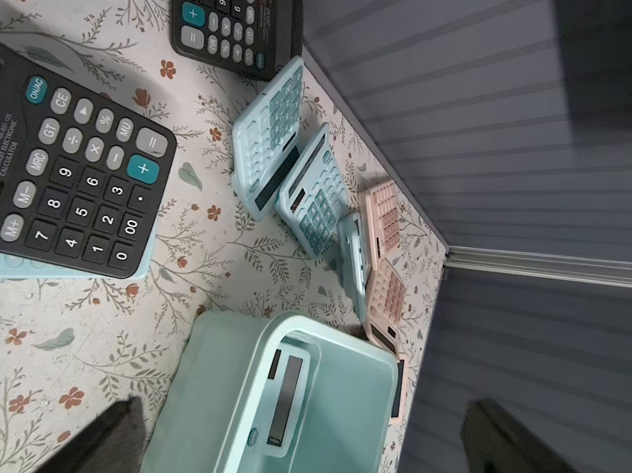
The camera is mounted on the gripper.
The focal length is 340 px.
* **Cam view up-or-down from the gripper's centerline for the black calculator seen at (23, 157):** up
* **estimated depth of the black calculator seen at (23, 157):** 22.4 cm
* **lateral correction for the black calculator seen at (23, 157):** left by 18.0 cm
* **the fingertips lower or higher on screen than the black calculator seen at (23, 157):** lower
